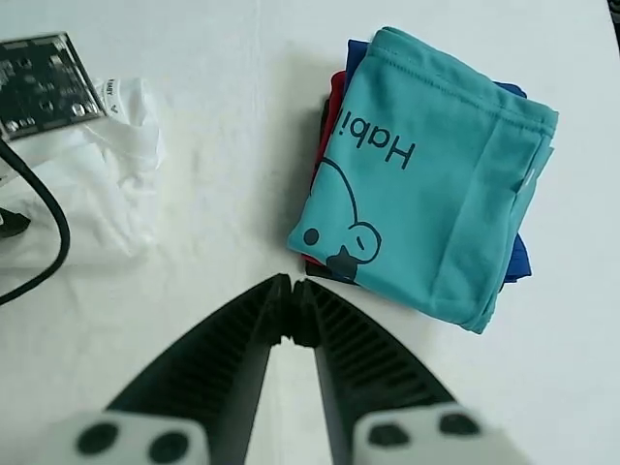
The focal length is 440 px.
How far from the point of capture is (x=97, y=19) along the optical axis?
0.339 metres

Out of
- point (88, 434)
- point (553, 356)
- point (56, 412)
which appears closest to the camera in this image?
point (88, 434)

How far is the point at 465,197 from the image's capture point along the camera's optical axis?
11.83 inches

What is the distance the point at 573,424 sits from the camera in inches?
14.22

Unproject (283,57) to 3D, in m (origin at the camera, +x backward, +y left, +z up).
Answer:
(-0.370, 0.031, 0.148)

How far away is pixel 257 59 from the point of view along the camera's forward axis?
1.192 feet

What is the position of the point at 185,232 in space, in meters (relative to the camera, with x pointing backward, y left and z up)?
(-0.320, 0.098, 0.001)

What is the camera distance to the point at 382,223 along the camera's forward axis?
0.297 m

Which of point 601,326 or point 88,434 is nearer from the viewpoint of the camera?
point 88,434

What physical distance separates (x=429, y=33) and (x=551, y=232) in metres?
0.215

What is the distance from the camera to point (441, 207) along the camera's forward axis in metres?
0.300

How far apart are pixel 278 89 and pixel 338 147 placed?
0.336ft

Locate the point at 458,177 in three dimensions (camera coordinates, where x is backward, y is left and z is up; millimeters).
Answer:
(-302, -96, 38)

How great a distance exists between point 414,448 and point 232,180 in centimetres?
28.7

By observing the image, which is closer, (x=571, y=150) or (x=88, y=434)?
(x=88, y=434)

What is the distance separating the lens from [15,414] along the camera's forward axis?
0.271 m

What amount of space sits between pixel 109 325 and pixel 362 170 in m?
0.200

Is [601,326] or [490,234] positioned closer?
[490,234]

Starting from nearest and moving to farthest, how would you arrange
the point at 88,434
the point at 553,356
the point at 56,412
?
1. the point at 88,434
2. the point at 56,412
3. the point at 553,356

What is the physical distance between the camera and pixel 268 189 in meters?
0.342

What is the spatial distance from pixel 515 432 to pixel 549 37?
14.88 inches

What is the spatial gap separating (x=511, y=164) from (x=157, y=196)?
0.832 feet

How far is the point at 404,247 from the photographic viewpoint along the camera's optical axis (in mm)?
297
